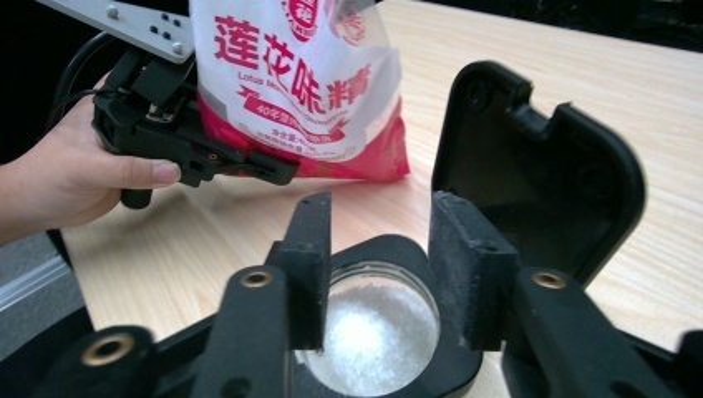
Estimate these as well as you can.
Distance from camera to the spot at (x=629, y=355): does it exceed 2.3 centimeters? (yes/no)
yes

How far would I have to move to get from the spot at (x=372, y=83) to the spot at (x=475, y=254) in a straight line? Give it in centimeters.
14.4 centimeters

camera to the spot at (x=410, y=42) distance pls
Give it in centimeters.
50.3 centimeters

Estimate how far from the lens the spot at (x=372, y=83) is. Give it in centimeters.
19.6 centimeters

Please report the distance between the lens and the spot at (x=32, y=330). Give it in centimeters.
100.2 centimeters

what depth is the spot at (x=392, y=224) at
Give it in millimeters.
283 millimeters

